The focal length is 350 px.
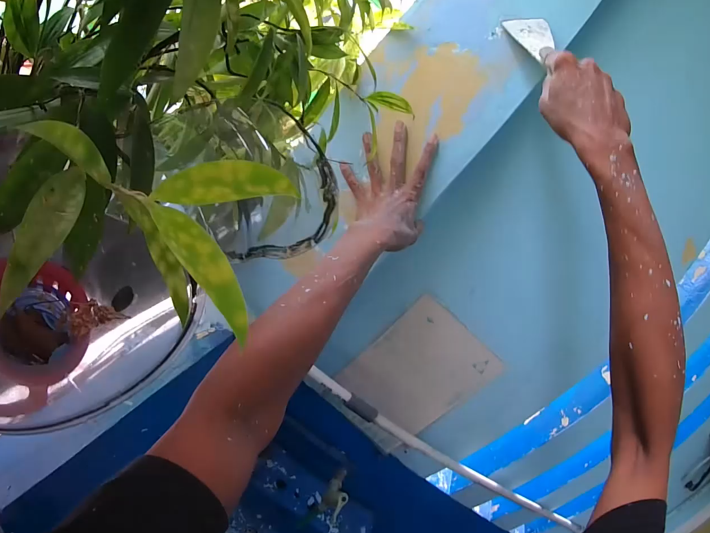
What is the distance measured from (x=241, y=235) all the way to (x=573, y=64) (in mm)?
319

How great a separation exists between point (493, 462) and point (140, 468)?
81.8cm

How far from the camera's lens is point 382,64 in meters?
0.430

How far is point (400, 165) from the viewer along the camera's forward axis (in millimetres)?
459

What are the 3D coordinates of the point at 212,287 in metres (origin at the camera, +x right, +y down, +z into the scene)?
(-0.043, 0.007, 0.099)

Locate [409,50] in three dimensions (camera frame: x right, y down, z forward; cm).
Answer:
(8.2, -30.0, 41.5)

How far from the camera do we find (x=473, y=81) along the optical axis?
40.8cm

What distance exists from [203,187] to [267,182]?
26mm

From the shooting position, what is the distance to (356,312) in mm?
660

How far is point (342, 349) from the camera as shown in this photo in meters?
0.674

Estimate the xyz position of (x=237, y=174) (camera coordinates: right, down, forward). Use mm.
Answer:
(-44, -34, 121)

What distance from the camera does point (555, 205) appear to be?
0.492 metres

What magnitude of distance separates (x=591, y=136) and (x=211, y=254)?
289mm

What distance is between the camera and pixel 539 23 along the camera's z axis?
34.1 centimetres

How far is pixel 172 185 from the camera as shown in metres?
0.106

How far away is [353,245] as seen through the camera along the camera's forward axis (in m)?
0.369
